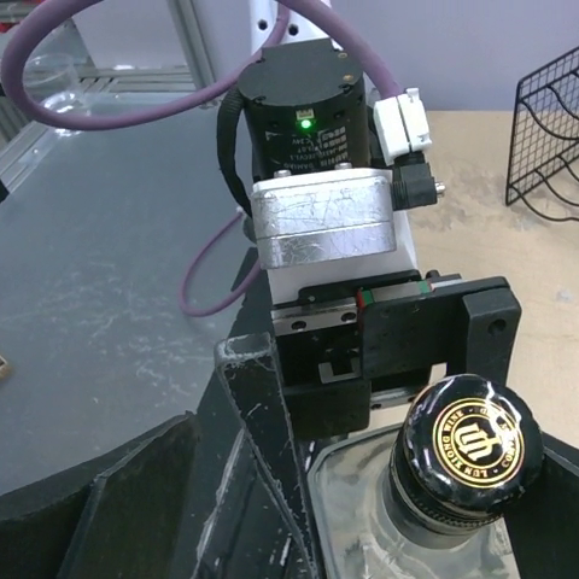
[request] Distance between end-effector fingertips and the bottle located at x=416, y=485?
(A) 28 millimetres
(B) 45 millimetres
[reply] B
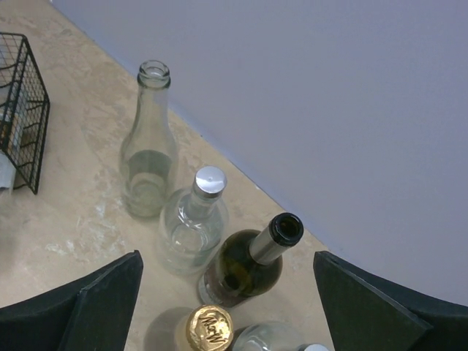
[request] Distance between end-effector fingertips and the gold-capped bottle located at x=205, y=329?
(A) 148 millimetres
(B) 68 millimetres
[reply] B
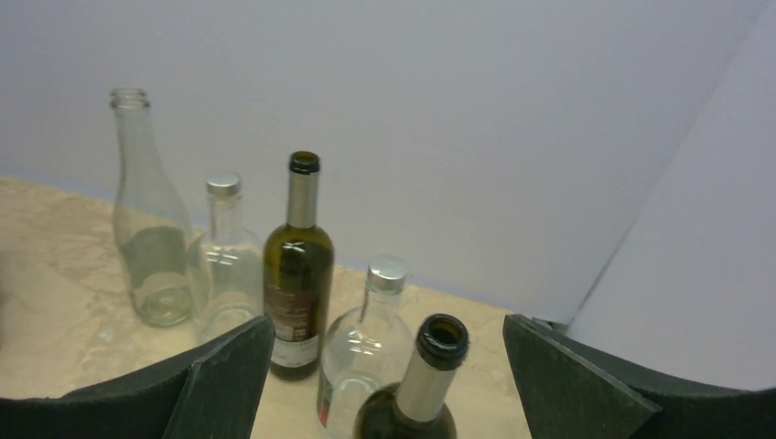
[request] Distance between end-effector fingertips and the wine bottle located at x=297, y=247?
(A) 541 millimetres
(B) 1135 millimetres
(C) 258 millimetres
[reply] C
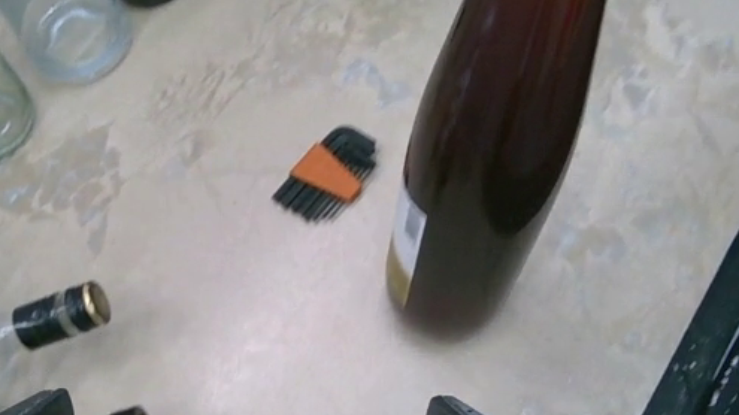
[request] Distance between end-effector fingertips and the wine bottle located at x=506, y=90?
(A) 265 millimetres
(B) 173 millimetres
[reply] B
